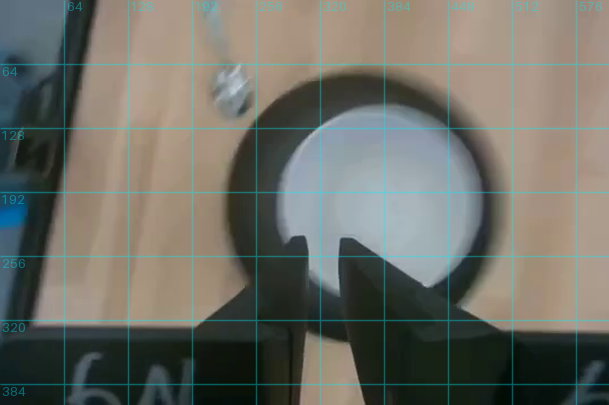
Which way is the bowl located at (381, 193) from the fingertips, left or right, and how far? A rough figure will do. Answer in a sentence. Centering the tool tip on the bowl located at (381, 193) calls for a sideways translation of 0.07 m to the right.
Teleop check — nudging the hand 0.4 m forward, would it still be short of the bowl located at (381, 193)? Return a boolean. False
